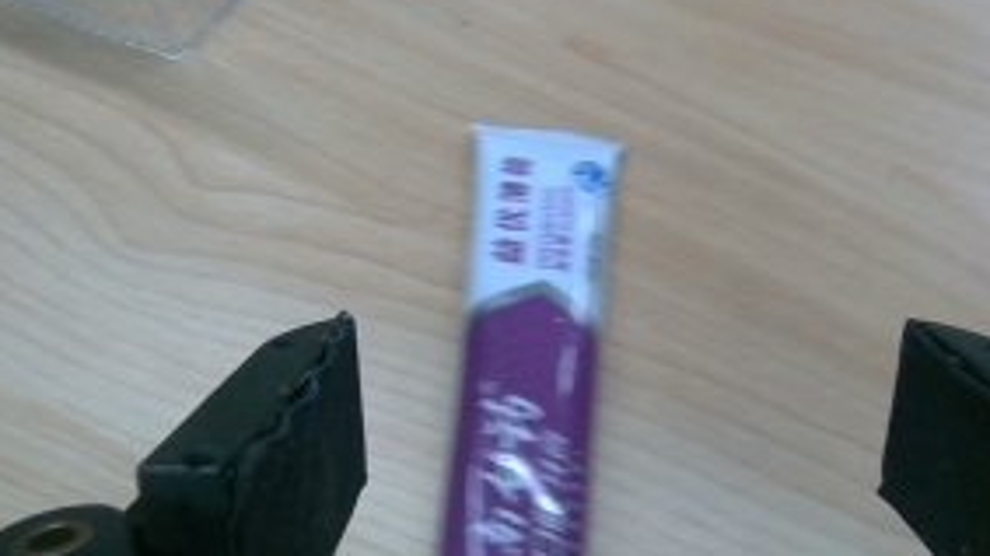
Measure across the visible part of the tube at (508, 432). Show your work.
True size: about 3.1 cm
Endpoints: (455, 428), (588, 439)
Size in pixels = sqrt((588 - 455)^2 + (439 - 428)^2) = 133 px
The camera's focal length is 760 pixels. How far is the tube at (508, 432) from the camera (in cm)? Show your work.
Distance = focal length * true size / size in pixels = 760 * 3.1 / 133 = 17.7 cm
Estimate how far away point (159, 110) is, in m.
0.234
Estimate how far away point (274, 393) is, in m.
0.078
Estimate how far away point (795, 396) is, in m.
0.206
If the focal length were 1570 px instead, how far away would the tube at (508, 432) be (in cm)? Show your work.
Distance = focal length * true size / size in pixels = 1570 * 3.1 / 133 = 36.6 cm
